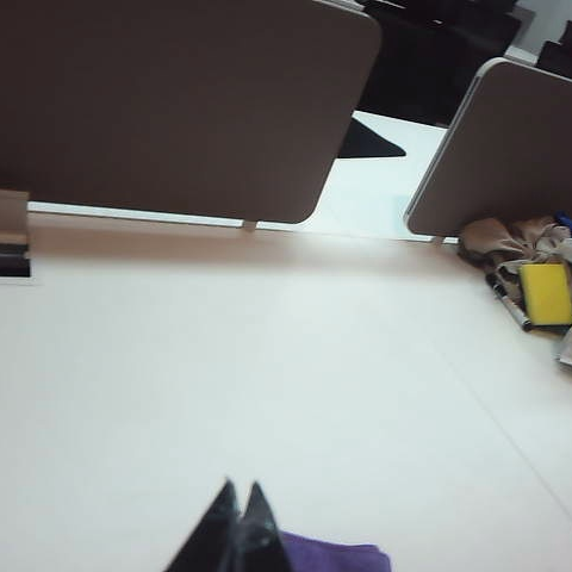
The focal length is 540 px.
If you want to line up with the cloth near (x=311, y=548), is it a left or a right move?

Right, that's it.

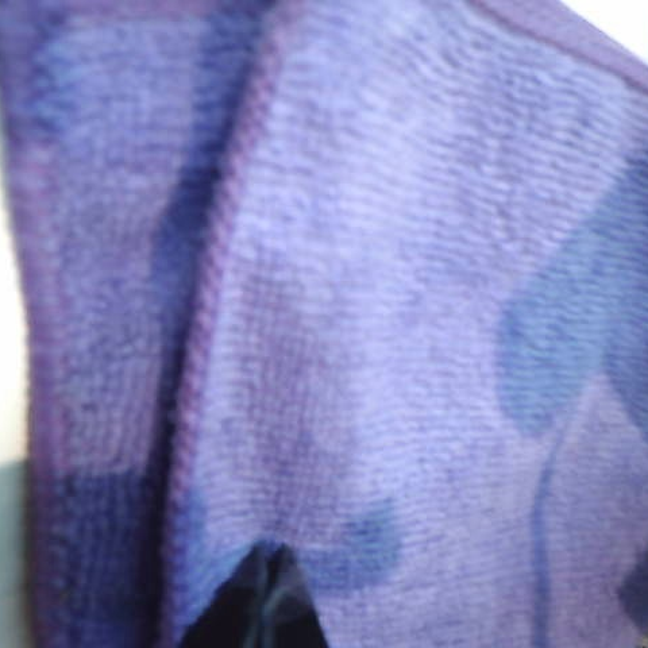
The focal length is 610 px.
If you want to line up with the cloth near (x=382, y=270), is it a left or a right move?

Right, that's it.

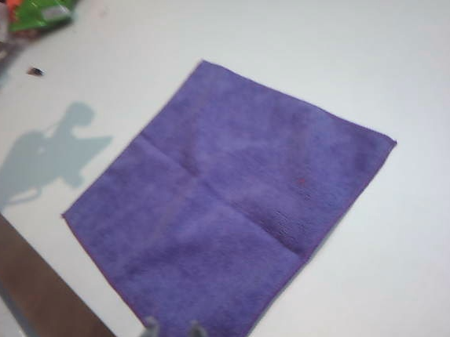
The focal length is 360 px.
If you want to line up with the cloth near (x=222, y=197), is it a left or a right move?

Right, that's it.

